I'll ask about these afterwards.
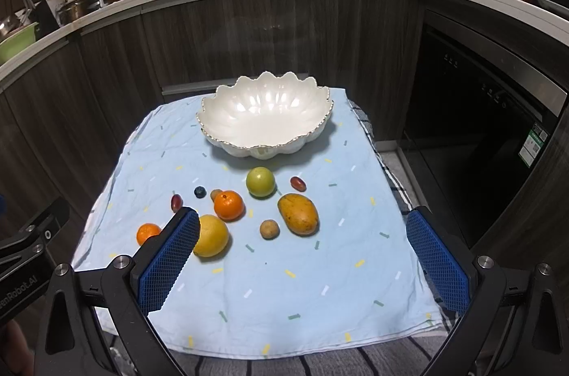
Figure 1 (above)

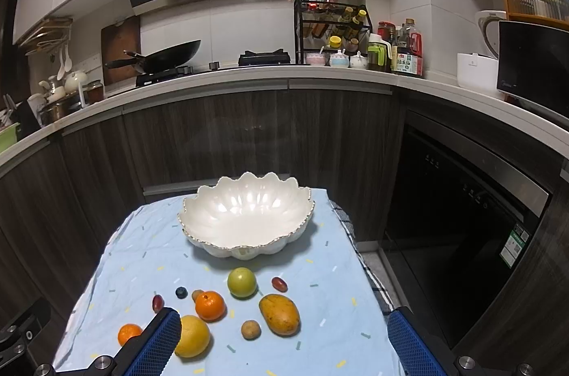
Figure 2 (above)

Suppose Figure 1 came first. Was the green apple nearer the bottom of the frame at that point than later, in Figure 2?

no

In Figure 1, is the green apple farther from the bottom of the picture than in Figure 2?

yes

